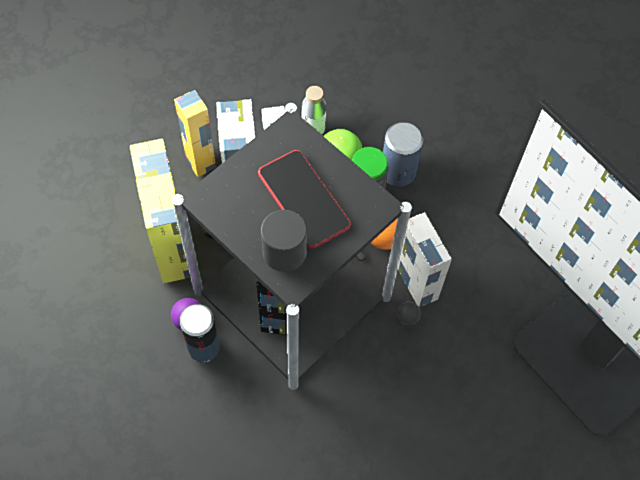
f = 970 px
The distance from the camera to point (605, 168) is 1.3 m.
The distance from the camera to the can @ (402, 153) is 1.7 m.
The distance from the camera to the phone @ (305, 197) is 1.4 m.
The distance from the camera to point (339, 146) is 1.7 m.
